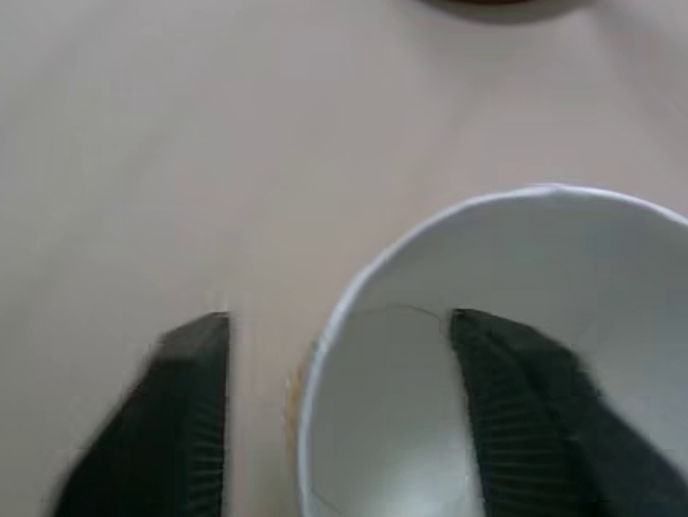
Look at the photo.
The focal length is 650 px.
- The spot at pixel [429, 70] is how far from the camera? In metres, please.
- 0.188 metres or so.
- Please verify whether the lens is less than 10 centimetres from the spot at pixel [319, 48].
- No.
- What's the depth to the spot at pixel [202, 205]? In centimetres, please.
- That's 16.4 centimetres.
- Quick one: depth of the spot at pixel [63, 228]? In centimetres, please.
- Approximately 15.4 centimetres.
